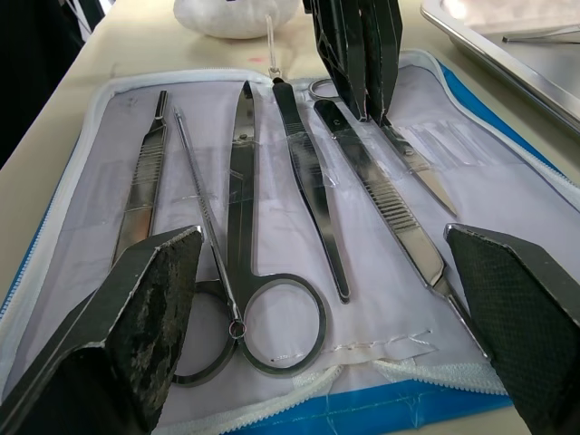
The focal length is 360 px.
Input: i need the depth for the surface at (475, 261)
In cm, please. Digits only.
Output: 8.8
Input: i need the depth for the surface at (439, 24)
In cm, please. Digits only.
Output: 21.9
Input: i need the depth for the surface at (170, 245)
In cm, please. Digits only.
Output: 7.9
